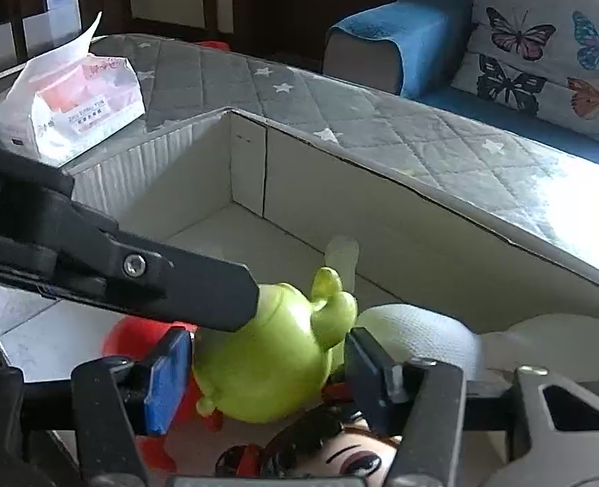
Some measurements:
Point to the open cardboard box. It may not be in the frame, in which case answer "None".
x=427, y=243
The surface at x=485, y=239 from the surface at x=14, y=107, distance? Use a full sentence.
As the crow flies, the surface at x=485, y=239 to the surface at x=14, y=107 is 34.3 cm.
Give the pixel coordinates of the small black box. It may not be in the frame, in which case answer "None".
None
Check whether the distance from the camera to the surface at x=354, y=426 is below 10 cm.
No
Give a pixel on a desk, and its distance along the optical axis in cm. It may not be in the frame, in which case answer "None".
x=404, y=145, 41.9 cm
